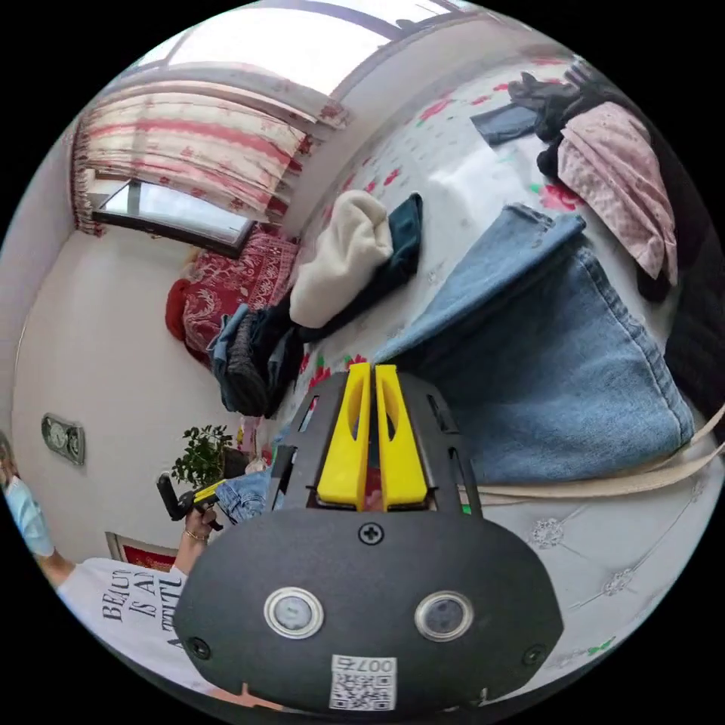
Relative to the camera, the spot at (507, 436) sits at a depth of 0.157 m.
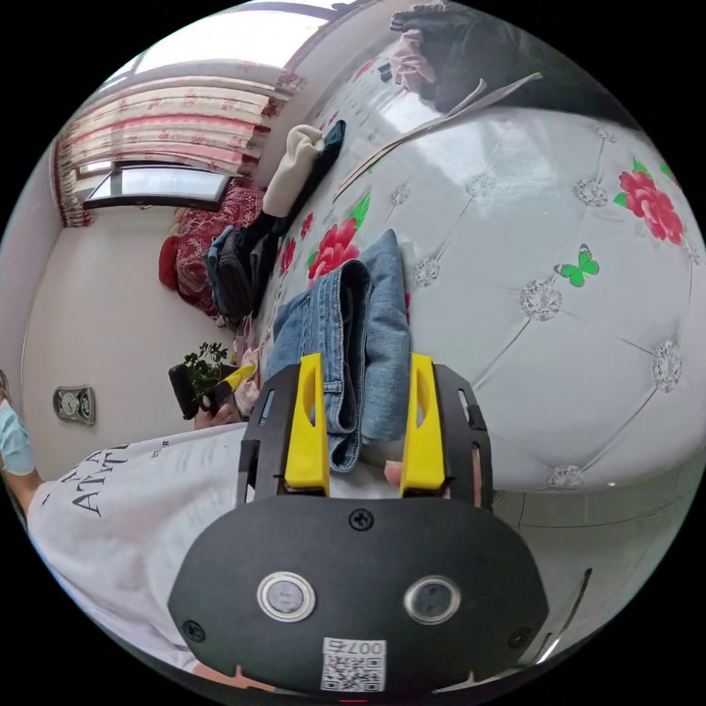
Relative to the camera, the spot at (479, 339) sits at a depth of 0.138 m.
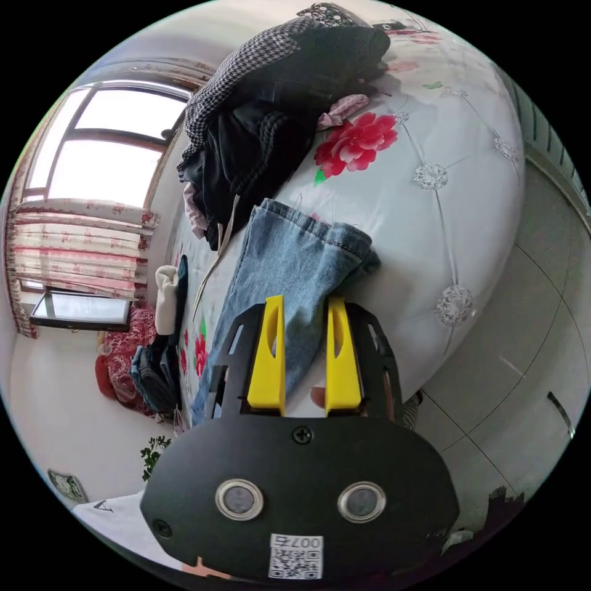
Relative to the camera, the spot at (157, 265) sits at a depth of 1.398 m.
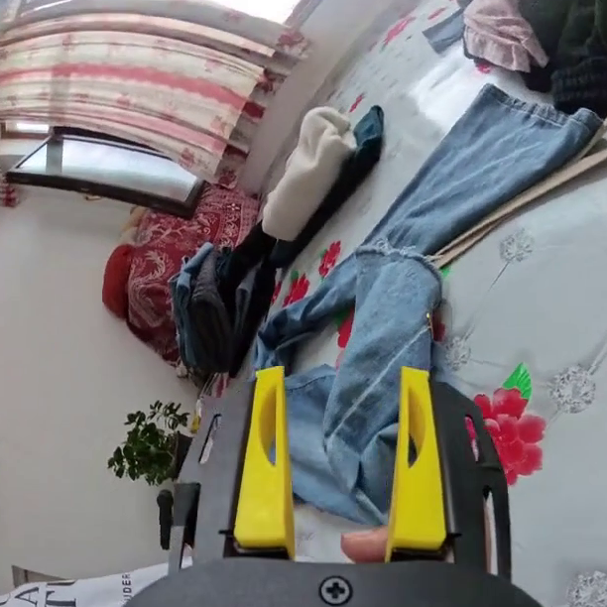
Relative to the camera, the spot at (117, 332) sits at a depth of 1.479 m.
